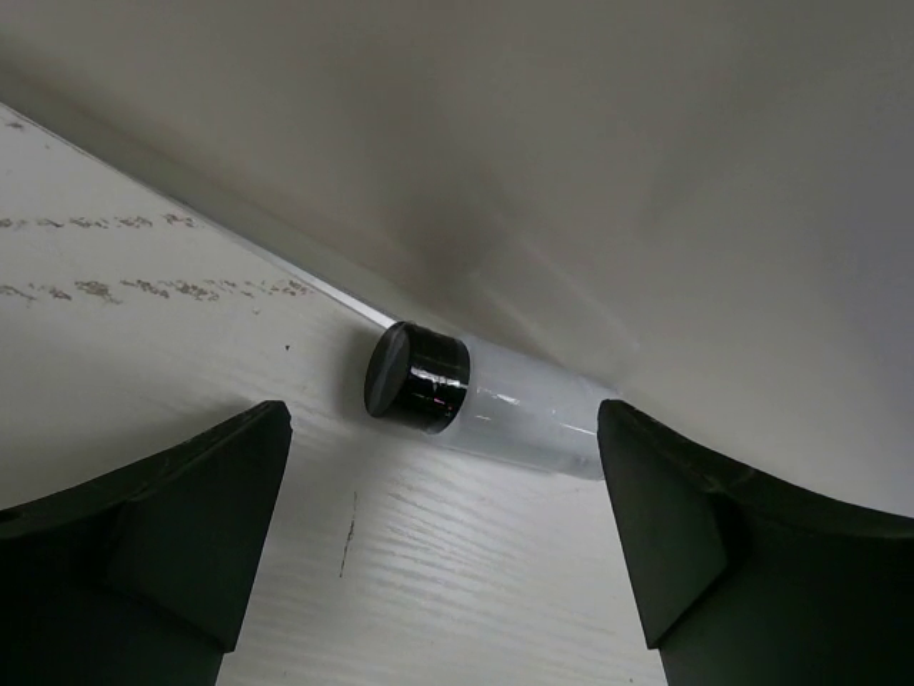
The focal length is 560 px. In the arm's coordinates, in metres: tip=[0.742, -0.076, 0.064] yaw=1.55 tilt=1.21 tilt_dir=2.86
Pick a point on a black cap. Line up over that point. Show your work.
Black cap: pixel (430, 378)
Spot straight below the gripper: (411, 417)
Error right in the image ~ 0.003 m
Error up in the image ~ 0.010 m
Image right, in the arm's axes = (cos(yaw), sin(yaw)) = (cos(1.55), sin(1.55)) = (0.021, 1.000)
Image up, in the arm's axes = (-sin(yaw), cos(yaw)) = (-1.000, 0.021)
Move = error right * image right + error up * image up = 0.003 * (0.021, 1.000) + 0.010 * (-1.000, 0.021) = (-0.010, 0.003) m
Target = tip + move = (0.742, -0.076) + (-0.010, 0.003) = (0.732, -0.073) m
Length of the move = sqrt((-0.010)**2 + 0.003**2) = 0.010 m
Lined up before moving (within 0.02 m)? 0.010 < 0.02, so yes
